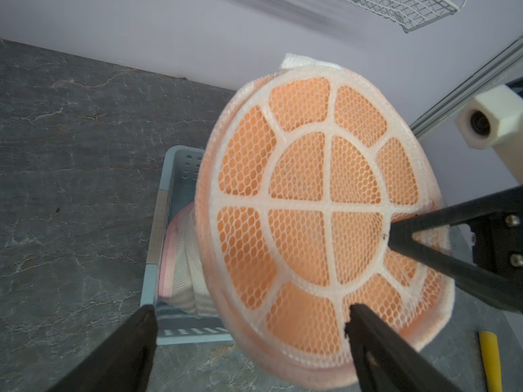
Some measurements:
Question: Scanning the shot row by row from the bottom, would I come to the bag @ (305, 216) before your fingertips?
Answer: No.

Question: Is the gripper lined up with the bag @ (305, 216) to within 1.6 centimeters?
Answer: No.

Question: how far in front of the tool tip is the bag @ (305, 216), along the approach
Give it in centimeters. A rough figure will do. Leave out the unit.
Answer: 5

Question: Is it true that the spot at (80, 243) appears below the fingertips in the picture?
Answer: No.

